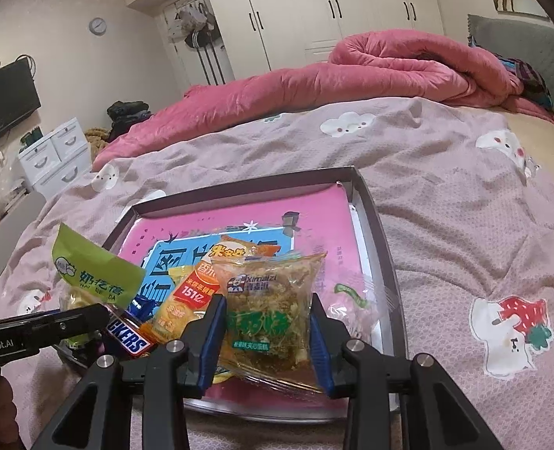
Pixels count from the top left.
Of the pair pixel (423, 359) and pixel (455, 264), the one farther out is pixel (455, 264).
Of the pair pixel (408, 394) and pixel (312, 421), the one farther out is pixel (312, 421).
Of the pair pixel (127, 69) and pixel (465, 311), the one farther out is pixel (127, 69).
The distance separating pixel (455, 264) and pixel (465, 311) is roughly 43 millimeters.
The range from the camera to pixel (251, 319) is 110 millimeters.
